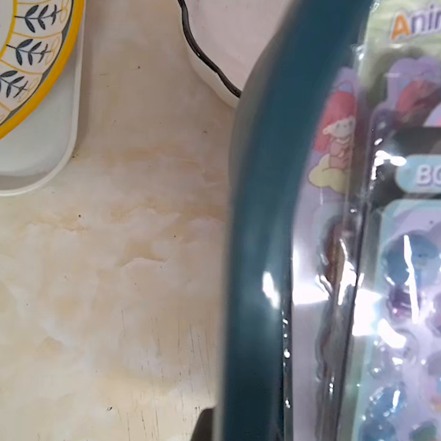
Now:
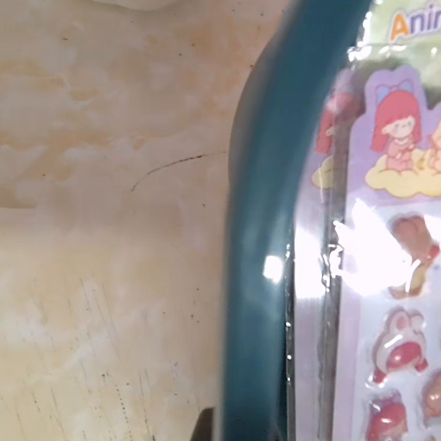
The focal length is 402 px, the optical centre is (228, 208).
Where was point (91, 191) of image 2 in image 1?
[208, 255]
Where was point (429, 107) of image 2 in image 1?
moved
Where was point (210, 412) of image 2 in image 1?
on the gripper
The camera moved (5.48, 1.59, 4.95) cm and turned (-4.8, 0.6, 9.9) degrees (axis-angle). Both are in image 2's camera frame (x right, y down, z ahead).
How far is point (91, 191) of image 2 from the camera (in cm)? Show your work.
In image 1: (208, 255)
Lens distortion: small
With the camera's turn undone = (208, 255) rotated by (4.8, -0.6, -9.9) degrees = (209, 224)
Disparity in x = 209 − 91 = 118 px
Pixels from centre = 209 − 228 = -19 px
Depth = (focal length × move right − pixels from centre × move ahead) / disparity = (402 × 5.48 − (-19) × 4.95) / 118 = (2202.96 − (-94.05)) / 118 = 2297.01 / 118 = 19.5 cm
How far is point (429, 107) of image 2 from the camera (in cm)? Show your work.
In image 1: it moved, so can't triangulate
Depth by eye ≈ 10.3 cm
